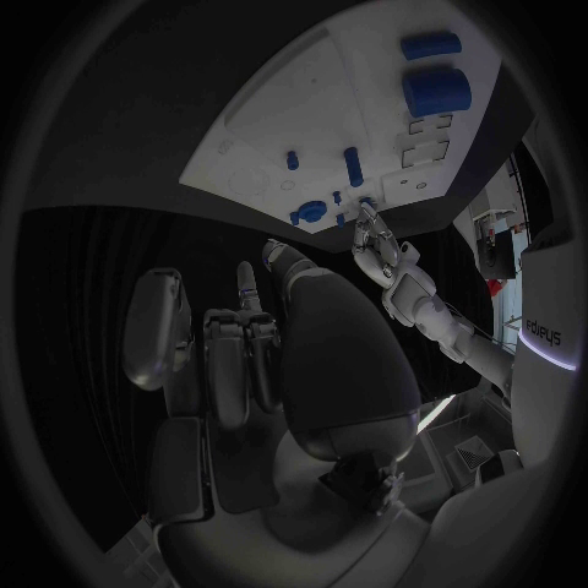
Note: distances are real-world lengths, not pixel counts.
What's the length of the vector from point (263, 180) to point (246, 148)? Round it. Spell it out.
Seven centimetres

Find the distance between point (200, 154) and the camera. Round it. Spell it out.
Fifteen centimetres

Figure out whether point (387, 128) or point (290, 229) is nearer the camera.
Point (387, 128)

Am I right that point (246, 148) is closer to the camera than point (263, 180), or not?
Yes

Which is the more distant of point (233, 140) and point (257, 203)?
Point (257, 203)

How far does point (200, 154) sit from point (257, 203)? Round it. Spell it out.
Fourteen centimetres

